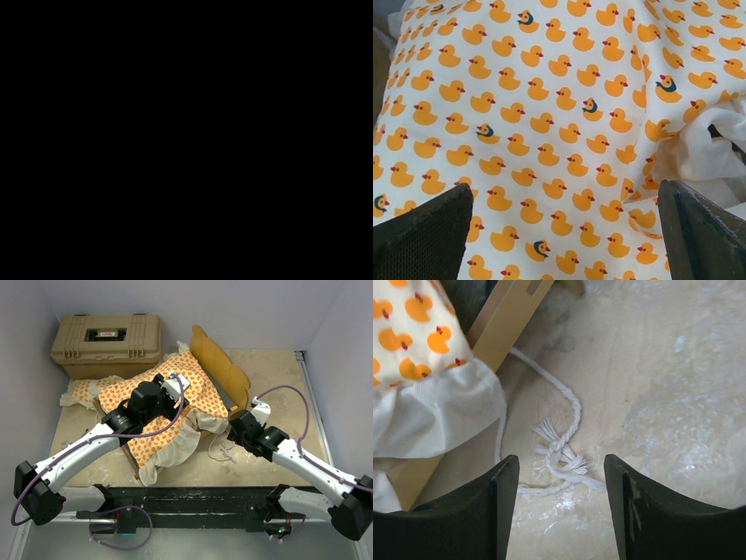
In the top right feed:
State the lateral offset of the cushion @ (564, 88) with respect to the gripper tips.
Should be 1.1cm to the left.
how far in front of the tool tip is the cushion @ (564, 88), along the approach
That'd be 11.5cm.
